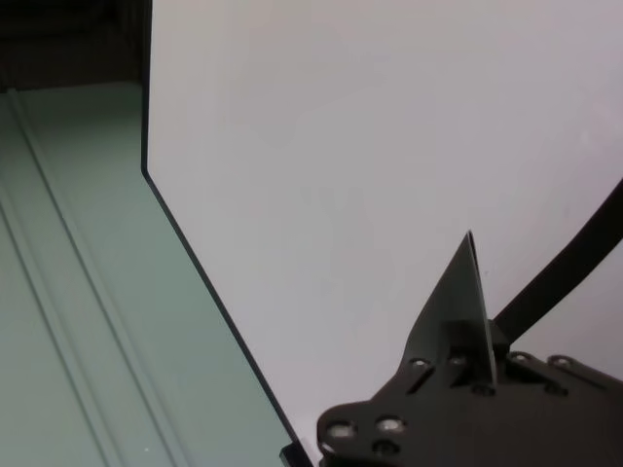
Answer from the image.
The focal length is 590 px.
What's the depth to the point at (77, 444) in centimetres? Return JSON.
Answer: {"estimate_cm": 115.7}
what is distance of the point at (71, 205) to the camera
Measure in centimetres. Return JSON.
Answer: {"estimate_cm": 158.5}
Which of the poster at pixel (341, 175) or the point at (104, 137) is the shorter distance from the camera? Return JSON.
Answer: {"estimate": "poster at pixel (341, 175)"}
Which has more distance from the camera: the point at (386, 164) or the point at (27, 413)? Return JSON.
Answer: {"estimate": "point at (27, 413)"}
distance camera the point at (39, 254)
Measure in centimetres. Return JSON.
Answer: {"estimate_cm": 145.0}
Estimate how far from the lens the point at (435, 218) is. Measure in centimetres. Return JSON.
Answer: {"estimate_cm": 33.4}
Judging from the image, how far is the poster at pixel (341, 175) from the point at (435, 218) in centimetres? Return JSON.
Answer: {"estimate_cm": 8.9}
